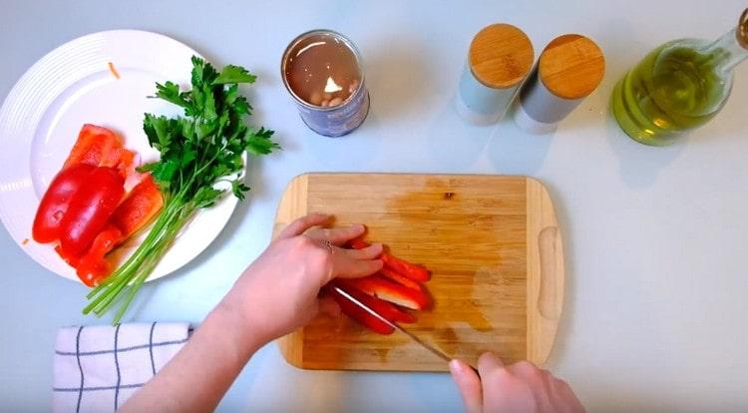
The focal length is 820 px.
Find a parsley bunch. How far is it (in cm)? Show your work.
Position in the image: (188, 168)
Edge pixels: (113, 321), (240, 68)
Size in the image = sqrt((240 - 113)^2 + (321 - 68)^2) = 283 px
Actual size ≈ 28.3 cm
Distance from the camera = focal length * actual size / size in the image = 820 * 28.3 / 283 = 82.0 cm
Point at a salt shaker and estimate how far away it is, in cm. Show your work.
Position in the image: (493, 73)
Edge pixels: (472, 122), (514, 26)
Size in the image = sqrt((514 - 472)^2 + (122 - 26)^2) = 105 px
Actual size ≈ 9.4 cm
Distance from the camera = focal length * actual size / size in the image = 820 * 9.4 / 105 = 73.4 cm
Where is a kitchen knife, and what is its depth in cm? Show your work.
Position in the image: (394, 325)
Edge pixels: (332, 286), (451, 360)
Size in the image = sqrt((451 - 332)^2 + (360 - 286)^2) = 140 px
Actual size ≈ 13.3 cm
Distance from the camera = focal length * actual size / size in the image = 820 * 13.3 / 140 = 77.9 cm
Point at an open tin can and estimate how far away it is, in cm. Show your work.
Position in the image: (326, 82)
Edge pixels: (306, 32), (346, 133)
Size in the image = sqrt((346 - 306)^2 + (133 - 32)^2) = 109 px
Actual size ≈ 10.2 cm
Distance from the camera = focal length * actual size / size in the image = 820 * 10.2 / 109 = 76.7 cm
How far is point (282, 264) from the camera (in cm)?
71.8
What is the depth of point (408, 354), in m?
0.814
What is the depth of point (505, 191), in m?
0.829
